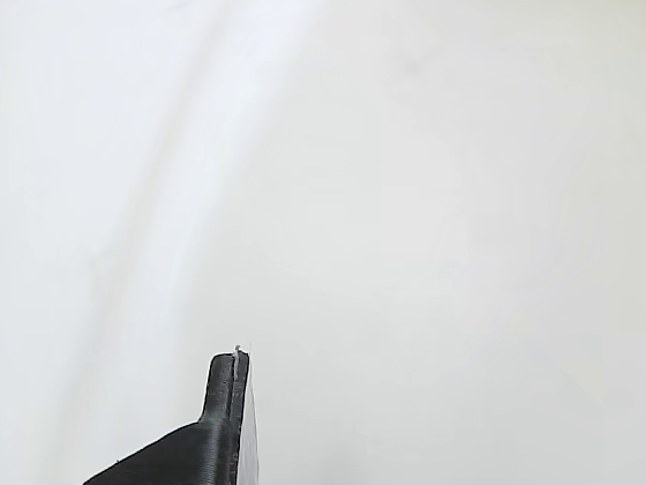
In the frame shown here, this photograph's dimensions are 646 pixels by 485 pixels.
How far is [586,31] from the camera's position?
358 millimetres

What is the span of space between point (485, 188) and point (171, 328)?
0.459 feet

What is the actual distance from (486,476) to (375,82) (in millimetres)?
170

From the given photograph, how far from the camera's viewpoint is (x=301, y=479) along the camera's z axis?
28.5cm

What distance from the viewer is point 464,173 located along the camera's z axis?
328 millimetres

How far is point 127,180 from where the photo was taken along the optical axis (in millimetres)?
311

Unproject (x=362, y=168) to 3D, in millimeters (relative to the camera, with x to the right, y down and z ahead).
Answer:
(16, -30, 324)

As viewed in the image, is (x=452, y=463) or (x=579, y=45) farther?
(x=579, y=45)

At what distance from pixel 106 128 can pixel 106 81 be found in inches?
0.90

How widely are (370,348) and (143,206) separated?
10.5 centimetres

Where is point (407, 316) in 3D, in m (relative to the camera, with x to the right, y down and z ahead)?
(0.033, 0.029, 0.308)

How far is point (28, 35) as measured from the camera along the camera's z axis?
32.6cm

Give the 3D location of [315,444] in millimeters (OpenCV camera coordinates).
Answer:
(-3, 75, 290)

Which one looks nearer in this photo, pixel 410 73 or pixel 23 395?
pixel 23 395

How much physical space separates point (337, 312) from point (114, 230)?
3.66 inches

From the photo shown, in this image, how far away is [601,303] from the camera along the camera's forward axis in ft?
1.045

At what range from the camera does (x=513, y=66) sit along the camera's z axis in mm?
346

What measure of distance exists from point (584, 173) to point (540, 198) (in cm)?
2.6

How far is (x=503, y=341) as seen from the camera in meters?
0.309

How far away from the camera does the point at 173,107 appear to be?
12.71 inches
